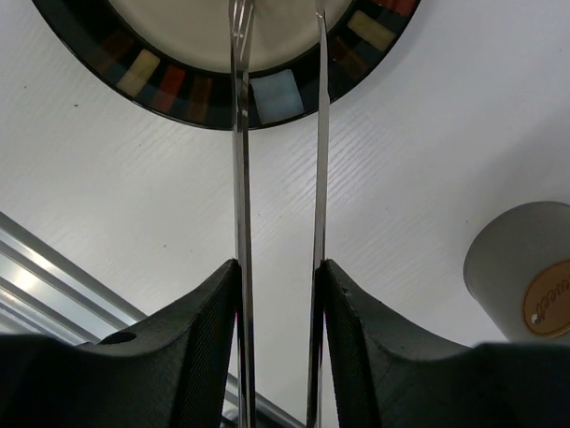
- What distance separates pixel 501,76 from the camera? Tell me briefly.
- Maybe 23.8 cm.
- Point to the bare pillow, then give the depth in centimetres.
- I'd need a view that shows the bare pillow, and this one doesn't.
